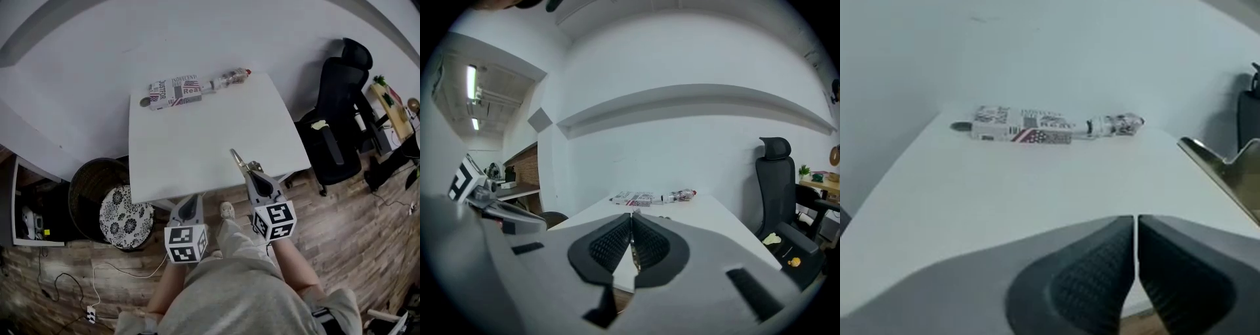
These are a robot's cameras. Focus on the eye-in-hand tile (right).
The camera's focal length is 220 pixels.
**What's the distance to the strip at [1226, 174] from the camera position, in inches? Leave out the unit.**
7.2

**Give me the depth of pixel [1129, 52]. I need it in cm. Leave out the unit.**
66.1

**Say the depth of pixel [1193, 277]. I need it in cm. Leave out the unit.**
6.9

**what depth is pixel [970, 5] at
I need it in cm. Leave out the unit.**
54.7

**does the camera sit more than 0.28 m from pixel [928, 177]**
yep

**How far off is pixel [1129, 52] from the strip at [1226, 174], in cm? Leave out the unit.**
63.3

